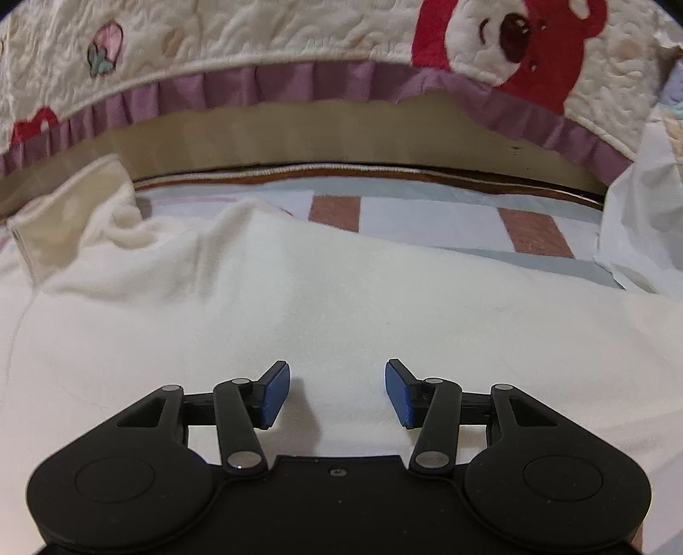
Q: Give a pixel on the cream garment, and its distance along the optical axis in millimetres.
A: (299,299), 194 millimeters
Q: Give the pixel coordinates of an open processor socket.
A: no open processor socket visible
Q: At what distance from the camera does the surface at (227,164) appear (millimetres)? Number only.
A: 350
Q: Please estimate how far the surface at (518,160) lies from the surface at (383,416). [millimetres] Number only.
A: 326
